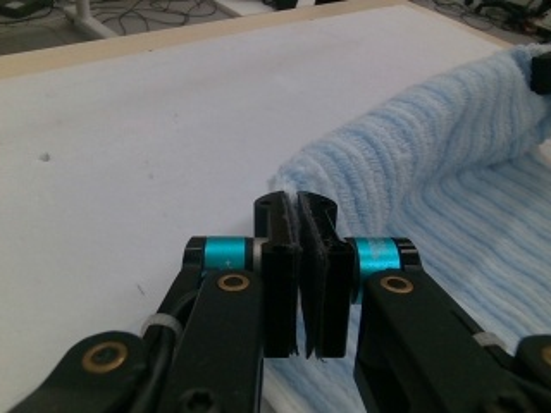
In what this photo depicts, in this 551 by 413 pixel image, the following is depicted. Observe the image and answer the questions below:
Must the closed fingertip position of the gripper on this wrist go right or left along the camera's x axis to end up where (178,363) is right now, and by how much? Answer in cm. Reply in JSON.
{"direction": "left", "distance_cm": 1.7}

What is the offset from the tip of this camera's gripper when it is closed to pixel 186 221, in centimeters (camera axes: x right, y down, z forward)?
(-4.8, 0.0, 7.1)

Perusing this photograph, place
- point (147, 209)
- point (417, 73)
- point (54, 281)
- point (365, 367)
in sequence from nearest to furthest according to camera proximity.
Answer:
1. point (365, 367)
2. point (54, 281)
3. point (147, 209)
4. point (417, 73)

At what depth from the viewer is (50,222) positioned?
0.552ft

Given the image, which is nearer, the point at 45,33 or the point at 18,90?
the point at 18,90

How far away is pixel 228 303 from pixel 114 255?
11.8 cm

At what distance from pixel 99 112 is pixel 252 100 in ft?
0.349

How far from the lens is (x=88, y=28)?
5.232ft

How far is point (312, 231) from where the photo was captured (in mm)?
86

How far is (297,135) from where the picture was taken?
256mm

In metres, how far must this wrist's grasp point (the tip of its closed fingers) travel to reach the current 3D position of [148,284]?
0.076

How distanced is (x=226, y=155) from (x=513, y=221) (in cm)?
17.7

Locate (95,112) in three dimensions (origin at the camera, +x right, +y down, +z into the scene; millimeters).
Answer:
(-116, -60, 233)

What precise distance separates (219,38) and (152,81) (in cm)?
10.4

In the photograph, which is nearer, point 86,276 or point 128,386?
point 128,386

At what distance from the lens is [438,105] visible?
19.4cm

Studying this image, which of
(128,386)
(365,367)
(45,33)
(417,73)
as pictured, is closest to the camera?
(128,386)

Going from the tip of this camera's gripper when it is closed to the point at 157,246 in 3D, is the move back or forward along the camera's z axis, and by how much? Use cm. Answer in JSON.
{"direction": "forward", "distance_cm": 5.7}

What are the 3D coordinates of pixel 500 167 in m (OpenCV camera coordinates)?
(0.157, -0.027, 0.269)

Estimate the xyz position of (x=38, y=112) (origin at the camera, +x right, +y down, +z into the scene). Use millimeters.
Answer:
(-147, -58, 222)

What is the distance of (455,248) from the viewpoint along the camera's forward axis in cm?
20.5

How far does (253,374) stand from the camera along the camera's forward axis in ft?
0.165

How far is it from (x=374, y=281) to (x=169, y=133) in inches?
7.50

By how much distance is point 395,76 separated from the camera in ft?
1.157

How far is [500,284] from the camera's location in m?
0.193

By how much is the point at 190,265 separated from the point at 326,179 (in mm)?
83

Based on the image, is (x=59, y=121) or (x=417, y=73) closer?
(x=59, y=121)
